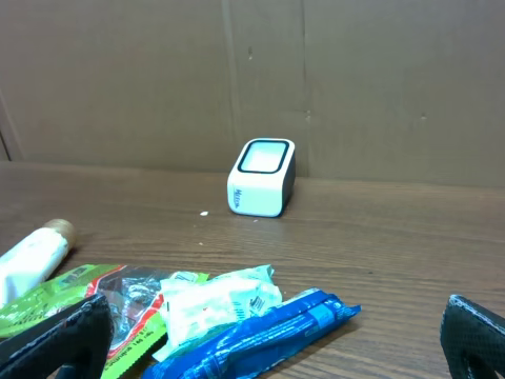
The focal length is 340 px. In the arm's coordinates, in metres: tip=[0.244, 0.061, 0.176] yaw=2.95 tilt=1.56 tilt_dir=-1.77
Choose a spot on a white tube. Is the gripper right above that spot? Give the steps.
White tube: at (23, 267)
Where the gripper would land: below the image
Gap right in the image ≈ -0.305 m
Gap up in the image ≈ 0.244 m
Image right, in the arm's axes = (cos(yaw), sin(yaw)) = (cos(2.95), sin(2.95)) = (-0.982, 0.190)
Image up, in the arm's axes = (-sin(yaw), cos(yaw)) = (-0.190, -0.982)
Move = gap right × image right + gap up × image up = -0.305 × (-0.982, 0.190) + 0.244 × (-0.190, -0.982) = (0.253, -0.298) m
Target = tip + move = (0.244, 0.061) + (0.253, -0.298) = (0.497, -0.237) m
Distance to move = √(0.253² + (-0.298)²) = 0.391 m
Lined up (within 0.02 m)? 0.391 ≥ 0.02, so no
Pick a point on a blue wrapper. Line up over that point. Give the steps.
Blue wrapper: at (269, 337)
Where the gripper would land: below the image
Gap right in the image ≈ -0.015 m
Gap up in the image ≈ 0.126 m
Image right, in the arm's axes = (cos(yaw), sin(yaw)) = (cos(2.95), sin(2.95)) = (-0.982, 0.190)
Image up, in the arm's axes = (-sin(yaw), cos(yaw)) = (-0.190, -0.982)
Move = gap right × image right + gap up × image up = -0.015 × (-0.982, 0.190) + 0.126 × (-0.190, -0.982) = (-0.009, -0.127) m
Target = tip + move = (0.244, 0.061) + (-0.009, -0.127) = (0.235, -0.066) m
Distance to move = √((-0.009)² + (-0.127)²) = 0.127 m
Lined up to begin with (within 0.02 m)? 0.127 ≥ 0.02, so no
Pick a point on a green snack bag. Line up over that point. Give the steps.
Green snack bag: at (134, 285)
Where the gripper would land: below the image
Gap right in the image ≈ -0.158 m
Gap up in the image ≈ 0.204 m
Image right, in the arm's axes = (cos(yaw), sin(yaw)) = (cos(2.95), sin(2.95)) = (-0.982, 0.190)
Image up, in the arm's axes = (-sin(yaw), cos(yaw)) = (-0.190, -0.982)
Move = gap right × image right + gap up × image up = -0.158 × (-0.982, 0.190) + 0.204 × (-0.190, -0.982) = (0.116, -0.230) m
Target = tip + move = (0.244, 0.061) + (0.116, -0.230) = (0.360, -0.169) m
Distance to move = √(0.116² + (-0.230)²) = 0.258 m
Lined up to begin with (within 0.02 m)? 0.258 ≥ 0.02, so no
